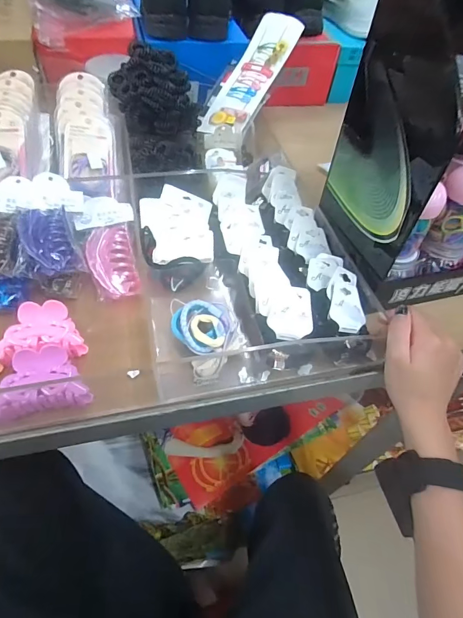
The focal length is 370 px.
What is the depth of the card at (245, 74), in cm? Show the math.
Edge pixels: (285, 15), (211, 133)
True size ~ 24.6 cm
Size in the image = sqrt((285 - 211)**2 + (133 - 15)**2) = 139 px
Distance = focal length * true size / size in the image = 370 * 24.6 / 139 = 65.5 cm
